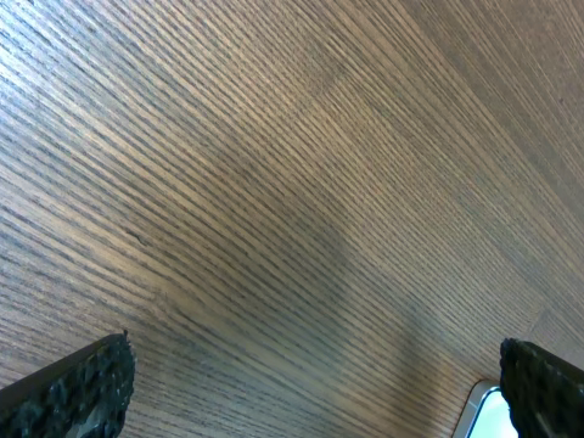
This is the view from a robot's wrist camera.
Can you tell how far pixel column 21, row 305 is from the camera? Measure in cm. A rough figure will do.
11 centimetres.
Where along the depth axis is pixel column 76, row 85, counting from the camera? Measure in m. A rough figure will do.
0.11 metres.
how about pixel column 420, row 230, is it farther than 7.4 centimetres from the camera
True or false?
True.
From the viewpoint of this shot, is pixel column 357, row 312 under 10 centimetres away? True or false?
False.
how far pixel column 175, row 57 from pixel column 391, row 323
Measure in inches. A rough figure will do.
5 inches.
